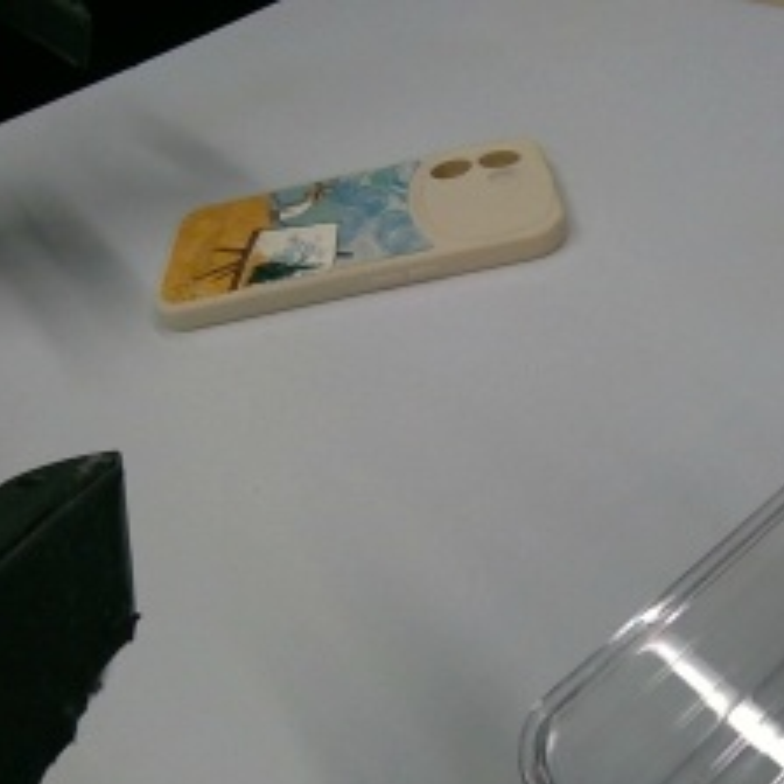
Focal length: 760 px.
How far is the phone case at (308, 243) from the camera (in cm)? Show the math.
Real size: about 16.5 cm
Edge pixels: (165, 274), (555, 190)
Size in the image = sqrt((555 - 165)^2 + (274 - 190)^2) = 399 px
Depth = focal length * real size / size in the image = 760 * 16.5 / 399 = 31.4 cm
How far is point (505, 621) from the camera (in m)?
0.195
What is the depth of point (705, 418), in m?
0.224
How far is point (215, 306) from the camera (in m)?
0.302
